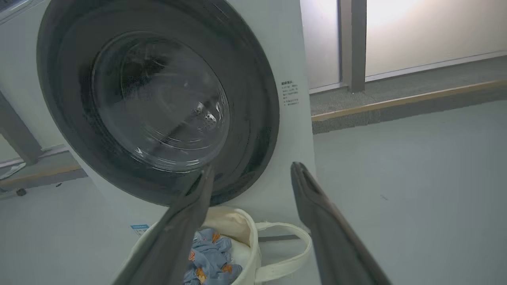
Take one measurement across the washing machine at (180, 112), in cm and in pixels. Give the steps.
Actual size: about 54.5 cm
Endpoints: (49, 112), (309, 112)
Apparent size = 309 - 49 = 260 px
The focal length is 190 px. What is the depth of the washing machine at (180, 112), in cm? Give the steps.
Distance = focal length * actual size / apparent size = 190 * 54.5 / 260 = 39.8 cm
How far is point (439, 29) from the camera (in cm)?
119.1
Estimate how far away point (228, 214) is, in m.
0.52
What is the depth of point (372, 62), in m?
1.32
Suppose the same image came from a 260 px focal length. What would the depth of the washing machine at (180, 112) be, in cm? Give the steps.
Distance = focal length * actual size / apparent size = 260 * 54.5 / 260 = 54.5 cm
